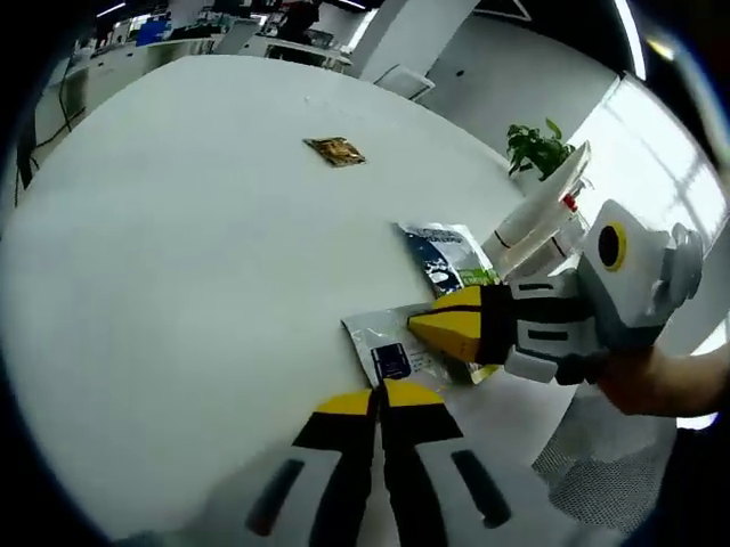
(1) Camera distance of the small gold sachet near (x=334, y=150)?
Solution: 25.9 cm
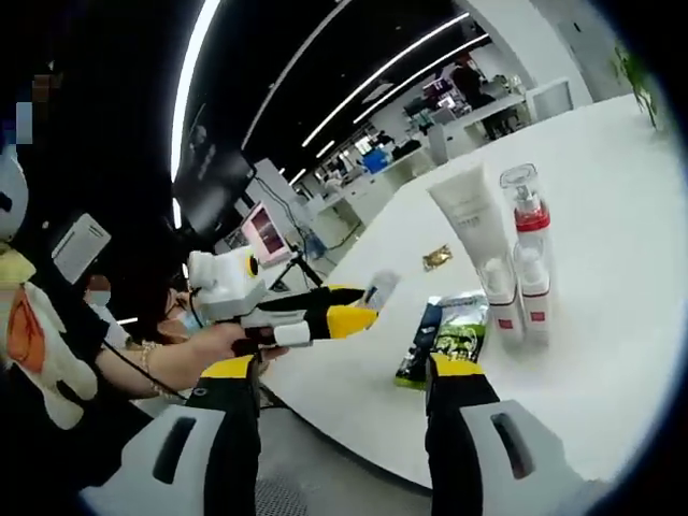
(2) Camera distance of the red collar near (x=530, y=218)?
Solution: 14.7 cm
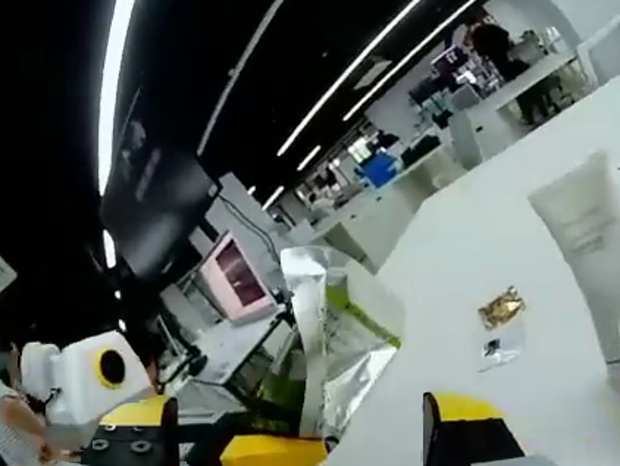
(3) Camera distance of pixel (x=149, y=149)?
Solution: 68.8 cm
